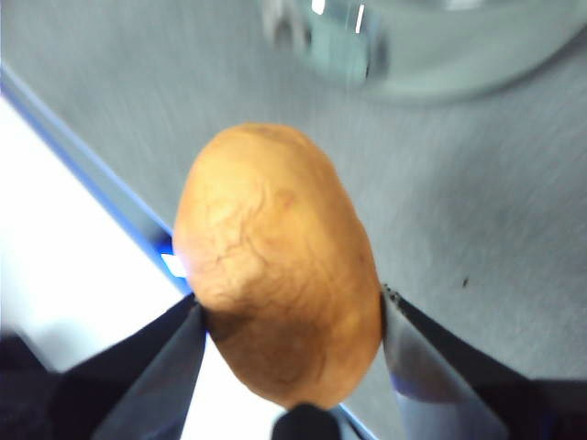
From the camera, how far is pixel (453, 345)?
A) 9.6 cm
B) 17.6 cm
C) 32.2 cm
A)
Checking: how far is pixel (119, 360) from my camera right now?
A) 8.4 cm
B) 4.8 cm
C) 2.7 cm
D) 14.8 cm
A)
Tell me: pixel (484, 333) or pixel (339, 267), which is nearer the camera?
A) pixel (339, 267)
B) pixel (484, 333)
A)
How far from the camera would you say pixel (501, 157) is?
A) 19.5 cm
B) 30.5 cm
B)
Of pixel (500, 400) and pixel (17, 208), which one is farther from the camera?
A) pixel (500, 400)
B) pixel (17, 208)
B)
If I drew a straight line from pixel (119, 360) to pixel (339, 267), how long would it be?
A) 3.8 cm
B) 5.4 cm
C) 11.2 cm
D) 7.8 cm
B)
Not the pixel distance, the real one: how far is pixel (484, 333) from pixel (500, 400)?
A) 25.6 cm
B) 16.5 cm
A)
